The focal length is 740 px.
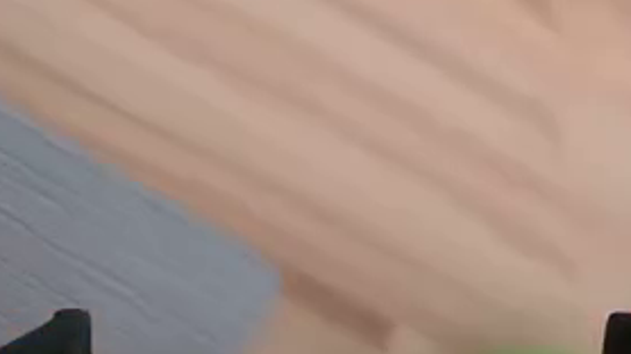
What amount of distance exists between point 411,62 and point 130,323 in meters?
0.171

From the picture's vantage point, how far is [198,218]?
33.0 centimetres

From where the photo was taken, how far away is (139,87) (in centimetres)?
33.0

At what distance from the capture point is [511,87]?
330mm

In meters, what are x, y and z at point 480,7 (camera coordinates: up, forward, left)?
(0.076, 0.338, -0.074)

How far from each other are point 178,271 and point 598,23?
0.218 m

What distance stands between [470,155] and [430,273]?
5.5 cm

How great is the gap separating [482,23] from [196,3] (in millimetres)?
129

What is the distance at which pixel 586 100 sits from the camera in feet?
1.077

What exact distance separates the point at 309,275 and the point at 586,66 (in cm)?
15.3

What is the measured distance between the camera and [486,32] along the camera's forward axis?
1.100 feet

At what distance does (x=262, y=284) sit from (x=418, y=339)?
0.241 feet

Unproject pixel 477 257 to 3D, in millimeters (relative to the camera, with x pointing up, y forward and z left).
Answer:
(-36, 330, -72)

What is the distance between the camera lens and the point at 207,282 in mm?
328

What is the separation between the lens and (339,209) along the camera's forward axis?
0.332 metres

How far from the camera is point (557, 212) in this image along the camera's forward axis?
12.73 inches

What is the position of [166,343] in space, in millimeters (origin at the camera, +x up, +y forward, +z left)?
(-74, 323, 66)

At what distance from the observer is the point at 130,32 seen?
0.335m
